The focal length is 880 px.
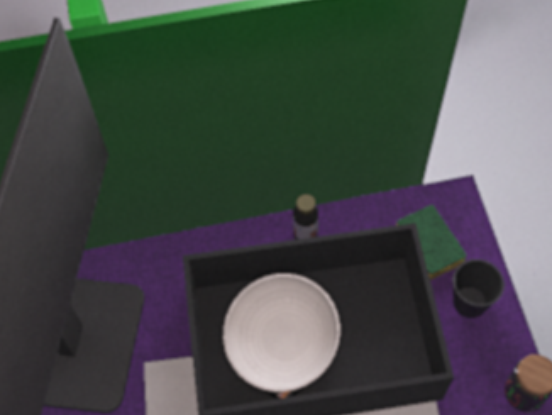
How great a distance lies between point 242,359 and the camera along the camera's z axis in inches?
54.99

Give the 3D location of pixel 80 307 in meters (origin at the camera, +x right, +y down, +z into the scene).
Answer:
(-0.328, 0.167, 1.494)

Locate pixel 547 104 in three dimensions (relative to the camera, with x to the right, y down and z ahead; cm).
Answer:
(84.4, -32.1, 270.8)

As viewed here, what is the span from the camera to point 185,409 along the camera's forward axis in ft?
4.652

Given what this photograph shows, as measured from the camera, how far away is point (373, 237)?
1.437 m

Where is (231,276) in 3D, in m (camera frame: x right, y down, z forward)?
(-0.075, 0.117, 1.491)

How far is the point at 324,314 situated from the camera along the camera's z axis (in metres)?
1.401

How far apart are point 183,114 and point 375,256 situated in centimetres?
43.3

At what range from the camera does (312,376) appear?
4.458 feet

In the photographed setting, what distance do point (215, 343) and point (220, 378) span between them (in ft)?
0.200

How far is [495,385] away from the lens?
142.4cm

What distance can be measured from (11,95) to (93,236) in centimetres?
53.6

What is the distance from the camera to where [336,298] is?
1496 millimetres

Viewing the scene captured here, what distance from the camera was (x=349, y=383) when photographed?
1427 millimetres

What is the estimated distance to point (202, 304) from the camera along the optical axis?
1498 millimetres
